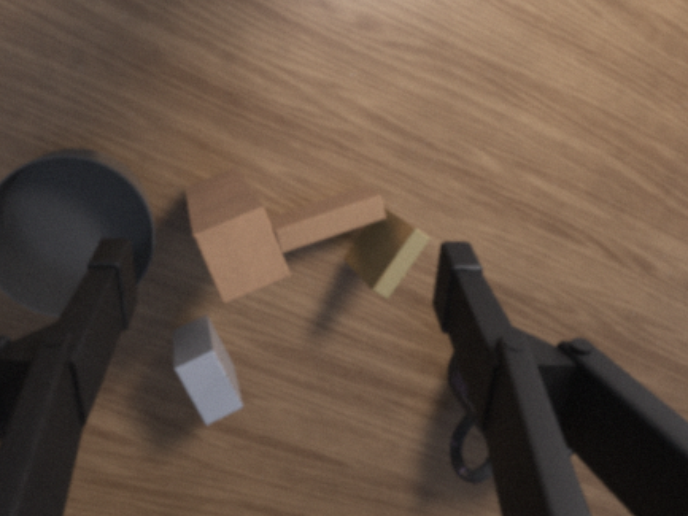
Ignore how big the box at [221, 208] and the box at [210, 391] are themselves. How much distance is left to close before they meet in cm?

about 5.7 centimeters

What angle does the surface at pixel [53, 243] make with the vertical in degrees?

about 90°

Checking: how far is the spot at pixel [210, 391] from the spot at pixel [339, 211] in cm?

about 14.8 centimeters

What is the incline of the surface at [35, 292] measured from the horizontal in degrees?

about 87°

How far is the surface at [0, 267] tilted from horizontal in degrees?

about 87°

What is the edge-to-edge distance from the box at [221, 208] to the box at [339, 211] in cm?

about 0.7 centimeters

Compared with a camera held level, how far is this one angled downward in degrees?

about 66°

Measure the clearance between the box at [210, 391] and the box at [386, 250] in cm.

about 11.0 centimeters

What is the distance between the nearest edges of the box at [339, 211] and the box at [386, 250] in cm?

about 0.5 centimeters

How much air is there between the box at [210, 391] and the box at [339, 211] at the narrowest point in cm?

about 7.4 centimeters

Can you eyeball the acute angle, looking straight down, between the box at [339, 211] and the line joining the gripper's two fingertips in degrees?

about 17°

